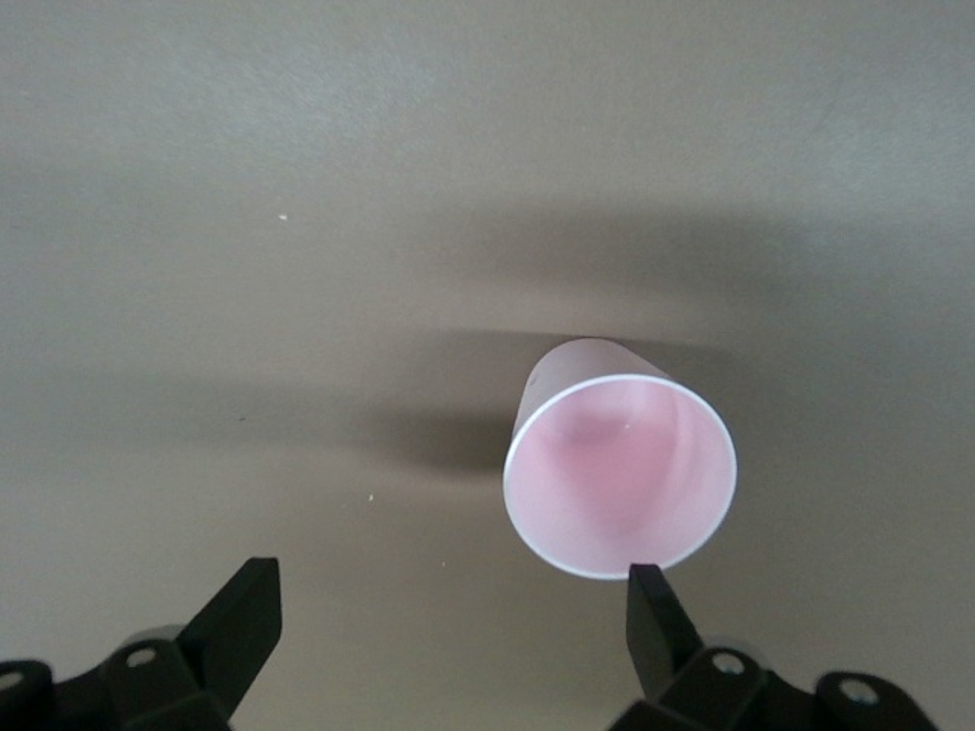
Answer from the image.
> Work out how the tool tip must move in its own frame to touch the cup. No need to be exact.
Looks like 68 mm to the right, 12 mm up and 101 mm forward.
